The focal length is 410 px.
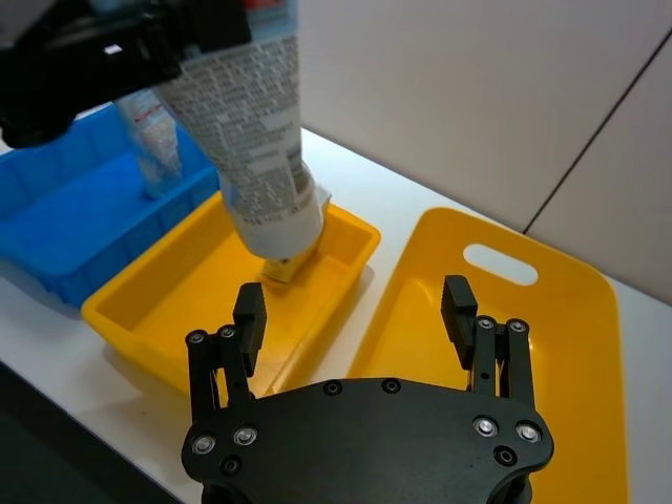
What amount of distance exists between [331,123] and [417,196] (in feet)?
0.598

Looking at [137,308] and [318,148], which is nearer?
[137,308]

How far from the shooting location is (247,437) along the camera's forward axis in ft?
0.353

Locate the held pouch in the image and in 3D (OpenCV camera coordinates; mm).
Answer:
[253, 138], at (-32, -44, 159)

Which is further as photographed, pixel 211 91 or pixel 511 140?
pixel 511 140

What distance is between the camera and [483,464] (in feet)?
0.319

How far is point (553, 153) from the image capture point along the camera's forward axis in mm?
513

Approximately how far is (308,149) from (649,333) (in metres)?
0.527

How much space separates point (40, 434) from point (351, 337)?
0.831m

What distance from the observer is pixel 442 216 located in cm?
43.0

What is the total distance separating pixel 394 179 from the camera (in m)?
0.634

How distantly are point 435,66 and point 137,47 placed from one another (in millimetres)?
477

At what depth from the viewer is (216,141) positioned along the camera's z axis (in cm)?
15.7

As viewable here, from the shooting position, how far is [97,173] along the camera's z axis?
53.8 centimetres

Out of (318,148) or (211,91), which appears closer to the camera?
(211,91)

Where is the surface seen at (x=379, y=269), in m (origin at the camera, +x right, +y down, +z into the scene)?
(0.052, 0.023, 0.516)

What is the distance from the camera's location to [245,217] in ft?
0.650

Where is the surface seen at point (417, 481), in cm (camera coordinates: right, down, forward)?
(1.8, 5.3, 9.5)
